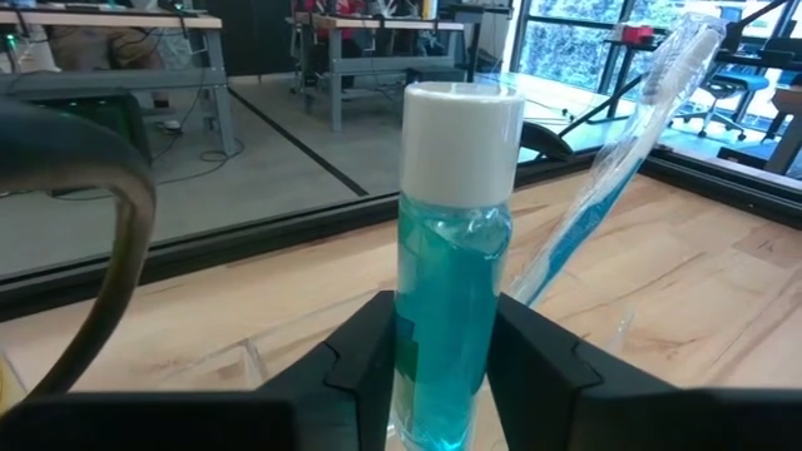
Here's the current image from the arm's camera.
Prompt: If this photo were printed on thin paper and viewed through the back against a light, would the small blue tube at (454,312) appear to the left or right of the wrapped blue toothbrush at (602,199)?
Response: right

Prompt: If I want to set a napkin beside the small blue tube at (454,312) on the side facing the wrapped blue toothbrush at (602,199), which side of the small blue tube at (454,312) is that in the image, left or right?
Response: right

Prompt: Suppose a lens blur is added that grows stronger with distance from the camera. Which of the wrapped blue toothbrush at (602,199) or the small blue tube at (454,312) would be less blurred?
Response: the small blue tube

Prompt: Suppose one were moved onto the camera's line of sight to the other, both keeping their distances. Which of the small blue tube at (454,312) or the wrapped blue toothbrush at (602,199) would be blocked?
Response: the wrapped blue toothbrush

